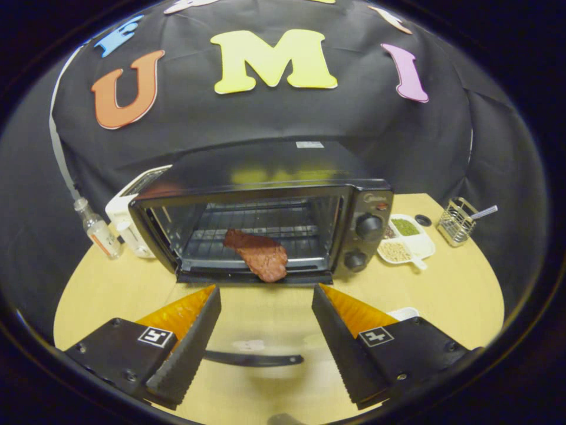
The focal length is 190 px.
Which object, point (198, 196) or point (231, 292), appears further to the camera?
point (231, 292)

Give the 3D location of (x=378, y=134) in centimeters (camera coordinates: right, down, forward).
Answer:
(31.1, -28.5, 50.0)

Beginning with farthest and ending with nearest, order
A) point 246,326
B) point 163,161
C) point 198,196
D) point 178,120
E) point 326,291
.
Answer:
1. point 163,161
2. point 178,120
3. point 246,326
4. point 198,196
5. point 326,291

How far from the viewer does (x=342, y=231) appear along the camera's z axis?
0.735ft

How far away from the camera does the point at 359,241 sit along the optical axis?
0.752ft

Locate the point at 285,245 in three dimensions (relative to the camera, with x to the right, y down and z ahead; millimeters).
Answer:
(5, 64, 323)

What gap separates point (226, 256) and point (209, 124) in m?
0.405

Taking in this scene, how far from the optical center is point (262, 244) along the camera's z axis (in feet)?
0.935

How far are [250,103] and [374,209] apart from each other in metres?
0.445

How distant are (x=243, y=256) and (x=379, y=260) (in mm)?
258

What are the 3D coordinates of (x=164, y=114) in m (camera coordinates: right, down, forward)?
(-0.332, -0.326, 0.391)

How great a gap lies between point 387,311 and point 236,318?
0.237 meters

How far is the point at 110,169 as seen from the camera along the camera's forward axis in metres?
0.422

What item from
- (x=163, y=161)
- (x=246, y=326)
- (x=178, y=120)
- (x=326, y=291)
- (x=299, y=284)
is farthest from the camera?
(x=163, y=161)

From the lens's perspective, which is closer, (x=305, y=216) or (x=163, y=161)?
(x=305, y=216)

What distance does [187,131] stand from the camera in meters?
0.436

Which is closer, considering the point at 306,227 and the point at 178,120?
the point at 306,227

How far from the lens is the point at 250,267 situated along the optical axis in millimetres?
259

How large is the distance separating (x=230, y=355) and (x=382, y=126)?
73.2cm

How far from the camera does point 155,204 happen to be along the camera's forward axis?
0.190 meters

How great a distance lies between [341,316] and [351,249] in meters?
0.154

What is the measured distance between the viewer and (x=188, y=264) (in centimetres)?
27.7

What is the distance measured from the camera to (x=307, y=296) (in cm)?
27.3
